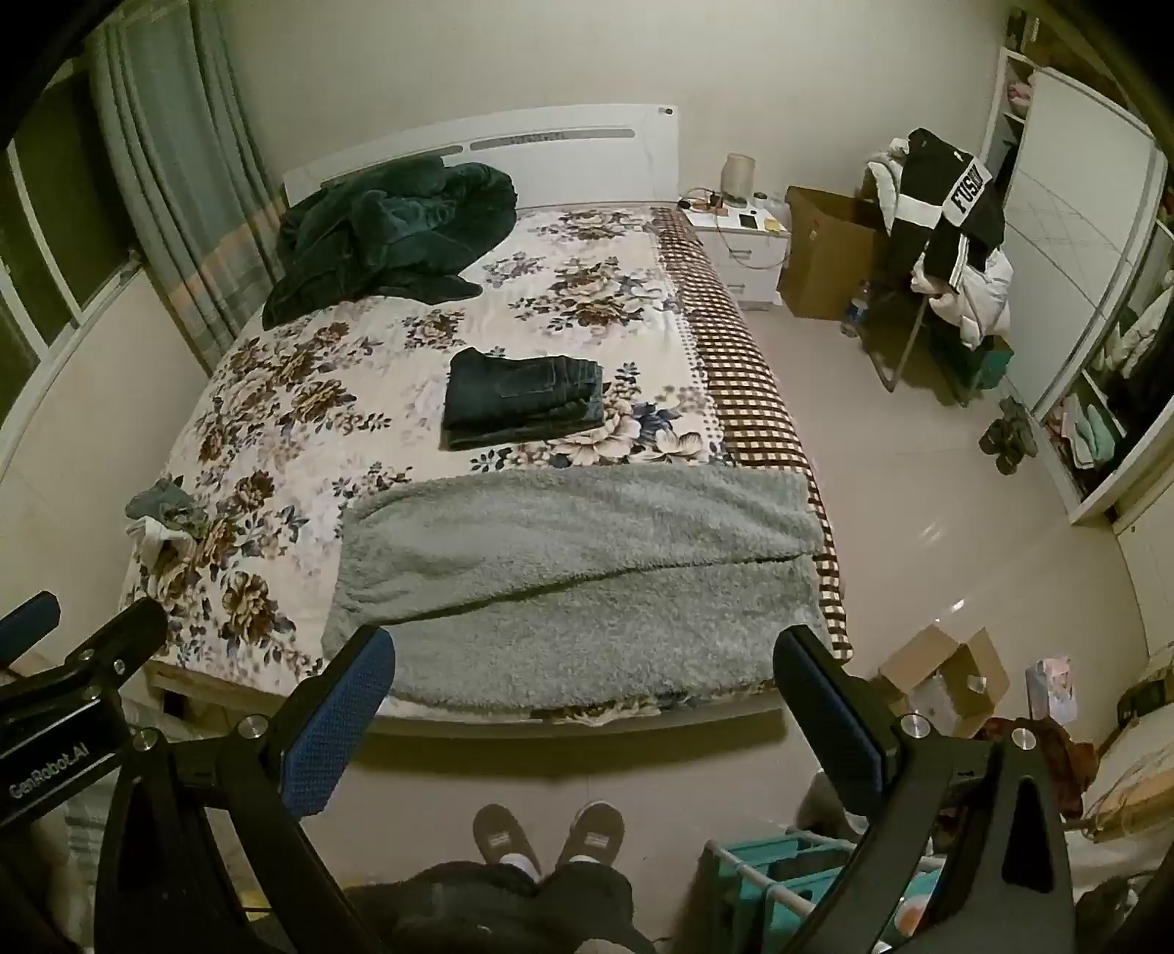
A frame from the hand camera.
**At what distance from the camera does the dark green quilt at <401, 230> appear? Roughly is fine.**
Seen from the camera, the dark green quilt at <401, 230> lies at a depth of 137 centimeters.

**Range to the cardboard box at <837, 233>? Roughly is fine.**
The cardboard box at <837, 233> has a depth from the camera of 167 centimeters.

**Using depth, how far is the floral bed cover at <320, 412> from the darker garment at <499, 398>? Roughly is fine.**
The darker garment at <499, 398> lies at a distance from the floral bed cover at <320, 412> of about 61 centimeters.

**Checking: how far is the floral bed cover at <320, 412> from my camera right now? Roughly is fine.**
Seen from the camera, the floral bed cover at <320, 412> lies at a depth of 116 centimeters.

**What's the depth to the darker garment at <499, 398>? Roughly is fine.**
From the lens, the darker garment at <499, 398> is about 101 centimeters away.

